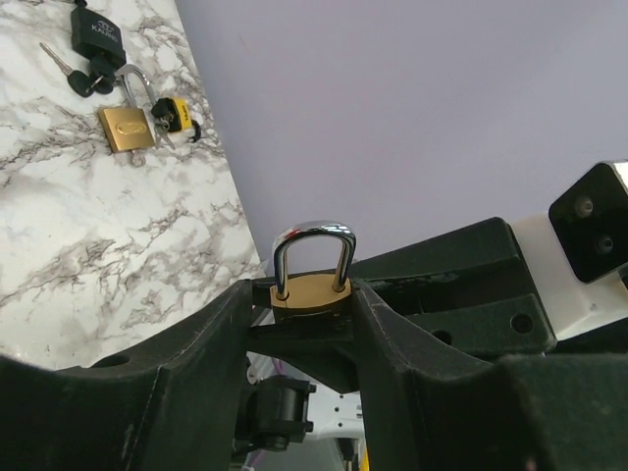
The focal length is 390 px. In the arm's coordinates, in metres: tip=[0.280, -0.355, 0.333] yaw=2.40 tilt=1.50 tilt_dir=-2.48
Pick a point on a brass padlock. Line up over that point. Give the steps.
Brass padlock: pixel (319, 293)
Going straight down, the gripper lands at: (300, 288)
Offset right in the image ≈ -0.002 m
Offset up in the image ≈ -0.005 m
Image right, in the arm's axes = (cos(yaw), sin(yaw)) = (cos(2.40), sin(2.40)) = (-0.737, 0.675)
Image up, in the arm's axes = (-sin(yaw), cos(yaw)) = (-0.675, -0.737)
Move = offset right · image right + offset up · image up = -0.002 · (-0.737, 0.675) + (-0.005) · (-0.675, -0.737) = (0.005, 0.002) m
Goal = tip + move = (0.280, -0.355) + (0.005, 0.002) = (0.285, -0.353) m
Distance to move = √(0.005² + 0.002²) = 0.005 m
Already lined up (within 0.02 m)? 0.005 < 0.02, so yes
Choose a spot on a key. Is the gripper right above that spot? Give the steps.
Key: pixel (79, 82)
Going straight down, the gripper lands at: (300, 288)
Offset right in the image ≈ 0.033 m, ignoring height (the point only appears left of the landing spot because of the viewpoint)
Offset up in the image ≈ 0.309 m
Image right, in the arm's axes = (cos(yaw), sin(yaw)) = (cos(2.40), sin(2.40)) = (-0.737, 0.675)
Image up, in the arm's axes = (-sin(yaw), cos(yaw)) = (-0.675, -0.737)
Move = offset right · image right + offset up · image up = 0.033 · (-0.737, 0.675) + 0.309 · (-0.675, -0.737) = (-0.233, -0.205) m
Goal = tip + move = (0.280, -0.355) + (-0.233, -0.205) = (0.047, -0.560) m
Distance to move = √((-0.233)² + (-0.205)²) = 0.310 m
Lined up (within 0.02 m)? 0.310 ≥ 0.02, so no
